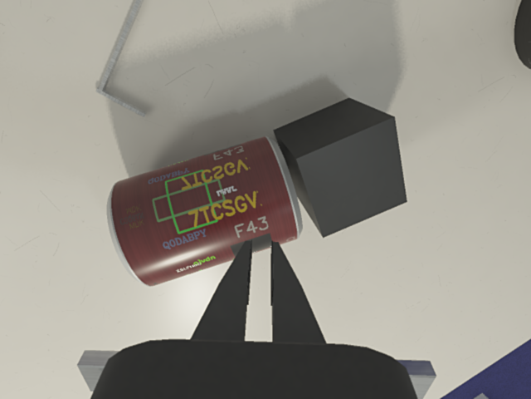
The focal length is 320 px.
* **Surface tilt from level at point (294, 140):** 90°
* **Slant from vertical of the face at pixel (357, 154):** 90°
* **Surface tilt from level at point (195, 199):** 42°
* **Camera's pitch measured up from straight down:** 30°
